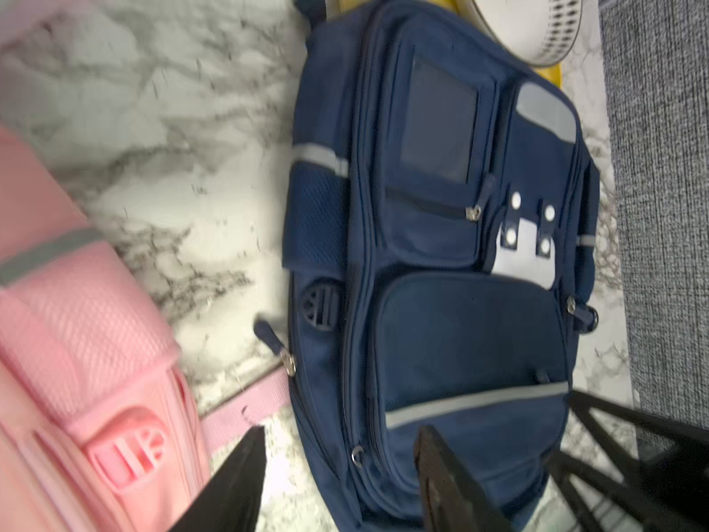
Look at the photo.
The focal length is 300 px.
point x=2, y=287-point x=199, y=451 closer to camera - point x=2, y=287
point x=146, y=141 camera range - 18.4 centimetres
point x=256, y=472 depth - 8.0 centimetres
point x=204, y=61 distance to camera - 20.1 centimetres
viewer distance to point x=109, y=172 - 17.4 centimetres
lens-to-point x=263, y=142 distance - 22.4 centimetres
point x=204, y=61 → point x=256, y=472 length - 23.6 centimetres
